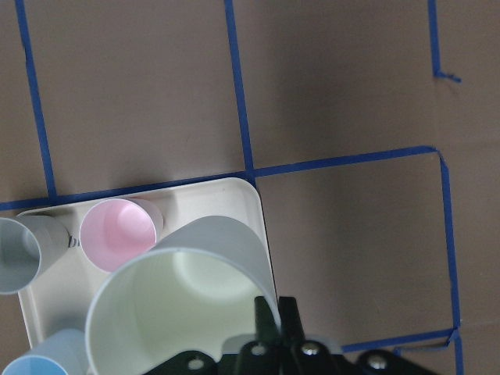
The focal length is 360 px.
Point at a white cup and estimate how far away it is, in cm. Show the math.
Pixel: (26, 261)
Edge pixels: (34, 216), (34, 280)
Apparent size = 280 − 216 = 64 px
Actual size ≈ 6.8 cm
Distance = focal length × actual size / apparent size = 360 × 6.8 / 64 = 38.2 cm
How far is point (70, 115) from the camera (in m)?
0.43
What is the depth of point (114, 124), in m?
0.43
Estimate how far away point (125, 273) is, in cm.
16.4
